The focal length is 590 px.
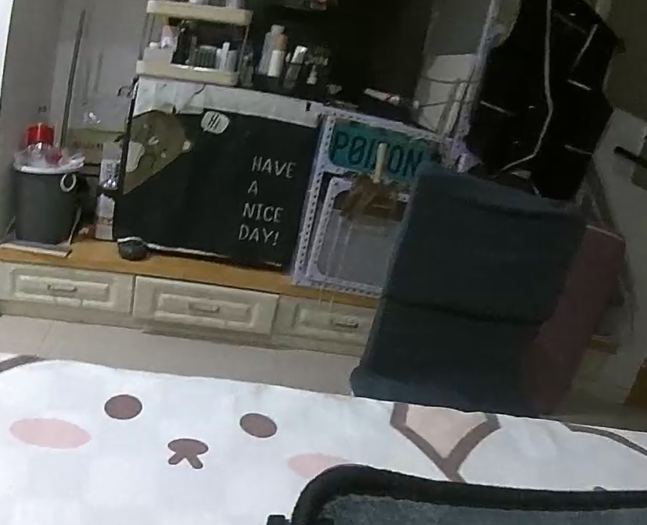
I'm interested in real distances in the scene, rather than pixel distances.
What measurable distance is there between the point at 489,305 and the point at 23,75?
1.623m

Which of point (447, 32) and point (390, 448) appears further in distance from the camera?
point (447, 32)

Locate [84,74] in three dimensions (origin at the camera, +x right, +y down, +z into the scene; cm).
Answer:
(-89.2, -76.8, 205.4)

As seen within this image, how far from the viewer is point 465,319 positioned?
1.114m

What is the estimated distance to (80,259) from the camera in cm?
183.1

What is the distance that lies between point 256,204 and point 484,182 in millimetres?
1020

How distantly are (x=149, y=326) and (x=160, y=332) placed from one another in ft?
0.149

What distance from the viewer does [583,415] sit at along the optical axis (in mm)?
2135

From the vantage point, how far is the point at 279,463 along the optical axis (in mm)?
336

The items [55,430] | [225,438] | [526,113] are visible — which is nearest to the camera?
[55,430]

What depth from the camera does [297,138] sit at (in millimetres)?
1867

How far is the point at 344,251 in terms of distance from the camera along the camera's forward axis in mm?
1948

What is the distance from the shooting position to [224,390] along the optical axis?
0.394 m

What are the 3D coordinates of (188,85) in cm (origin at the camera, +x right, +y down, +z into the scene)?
(-41.9, -58.2, 178.5)

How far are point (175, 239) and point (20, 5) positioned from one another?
0.974m

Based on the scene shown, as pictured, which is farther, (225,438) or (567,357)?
(567,357)

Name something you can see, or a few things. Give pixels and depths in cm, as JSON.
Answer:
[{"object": "printed bedsheet", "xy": [116, 450], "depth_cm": 31.1}]

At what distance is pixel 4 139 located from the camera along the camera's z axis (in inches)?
66.34
